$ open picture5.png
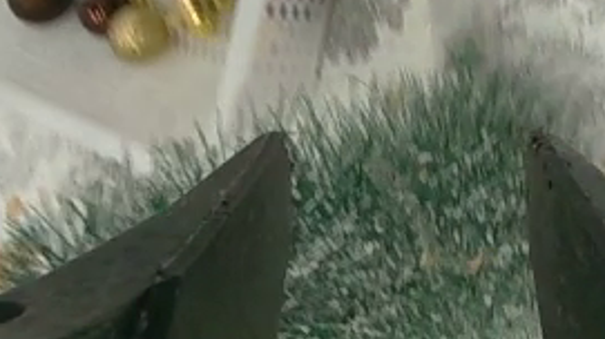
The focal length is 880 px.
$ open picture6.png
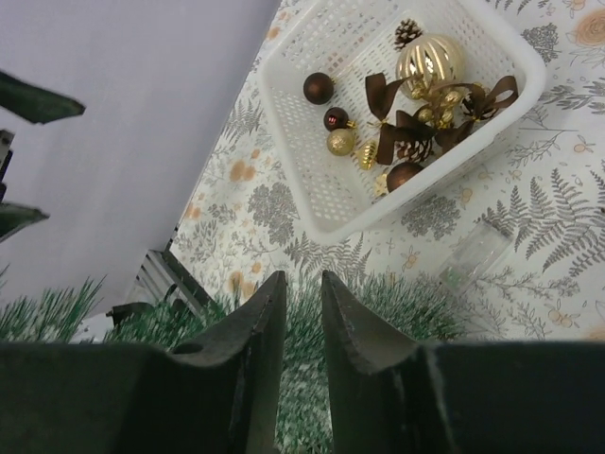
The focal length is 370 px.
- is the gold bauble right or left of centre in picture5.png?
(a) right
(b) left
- b
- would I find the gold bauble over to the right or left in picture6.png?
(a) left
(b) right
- b
